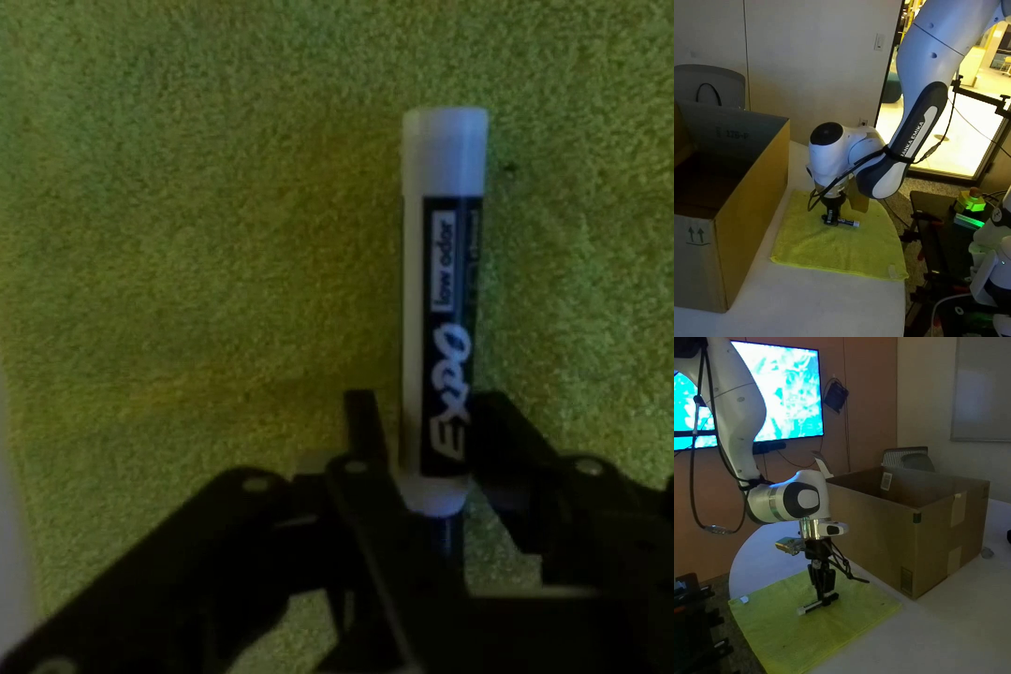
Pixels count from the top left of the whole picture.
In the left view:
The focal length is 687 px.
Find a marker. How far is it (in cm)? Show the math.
Position in the image: (444, 272)
Opposite edges: (427, 518), (445, 108)
Size in the image = √((445 − 427)² + (518 − 108)²) = 410 px
Physical size ≈ 9.5 cm
Distance from the camera = focal length × physical size / size in the image = 687 × 9.5 / 410 = 15.9 cm
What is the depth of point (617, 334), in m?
0.159
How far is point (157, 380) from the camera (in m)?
0.201
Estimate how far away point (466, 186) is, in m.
0.148
